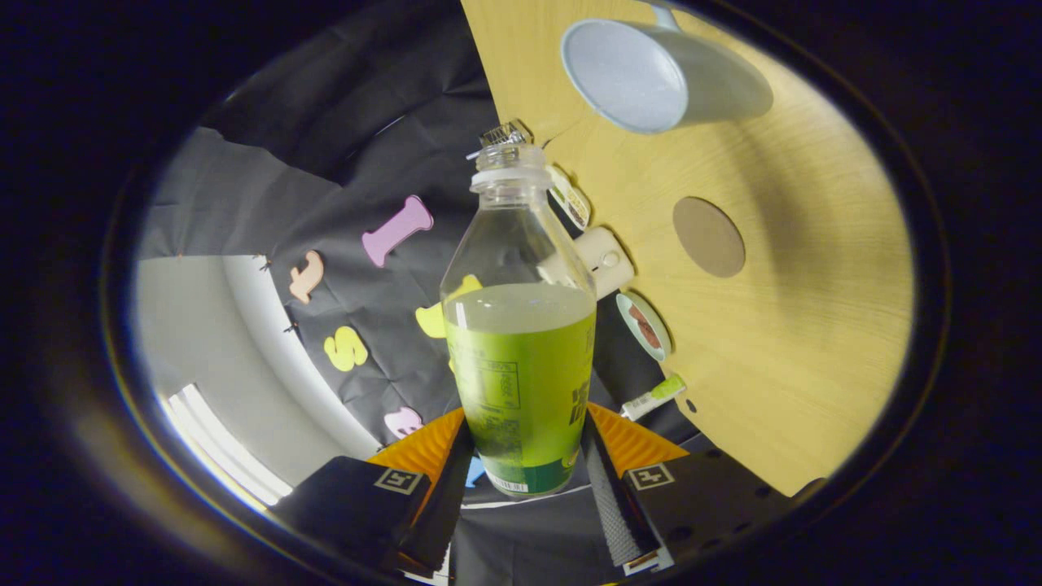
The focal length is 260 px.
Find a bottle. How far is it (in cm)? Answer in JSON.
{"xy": [518, 310], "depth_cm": 8.6}
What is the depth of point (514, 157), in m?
0.09
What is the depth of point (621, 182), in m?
0.36
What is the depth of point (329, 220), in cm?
73.8
